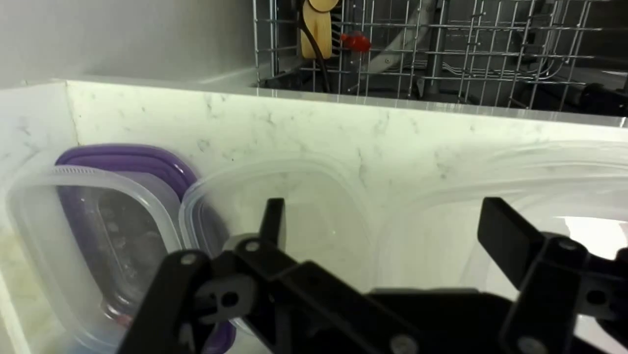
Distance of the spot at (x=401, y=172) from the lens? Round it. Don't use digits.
Thirty centimetres.
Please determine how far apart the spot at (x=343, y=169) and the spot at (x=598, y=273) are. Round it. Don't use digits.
Twenty-one centimetres.
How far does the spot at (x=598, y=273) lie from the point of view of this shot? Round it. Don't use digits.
Eleven centimetres.
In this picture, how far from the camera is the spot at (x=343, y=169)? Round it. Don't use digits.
Thirty-one centimetres.
